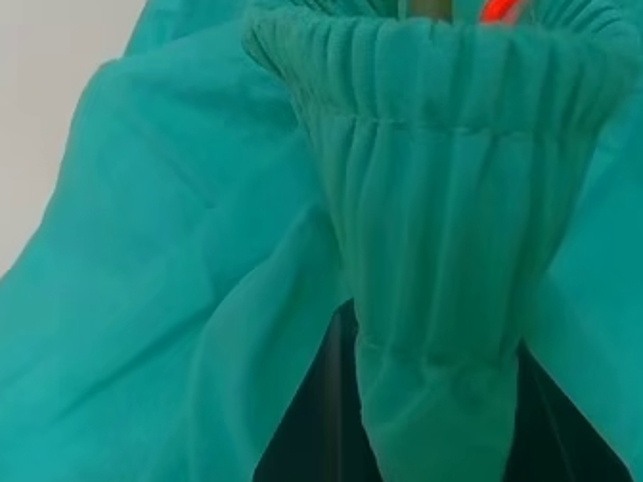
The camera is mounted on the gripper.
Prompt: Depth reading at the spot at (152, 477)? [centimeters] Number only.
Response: 12.6

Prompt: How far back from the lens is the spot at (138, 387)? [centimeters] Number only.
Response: 13.8

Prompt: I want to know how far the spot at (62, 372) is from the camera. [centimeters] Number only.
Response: 14.6

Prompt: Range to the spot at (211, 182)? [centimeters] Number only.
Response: 14.4

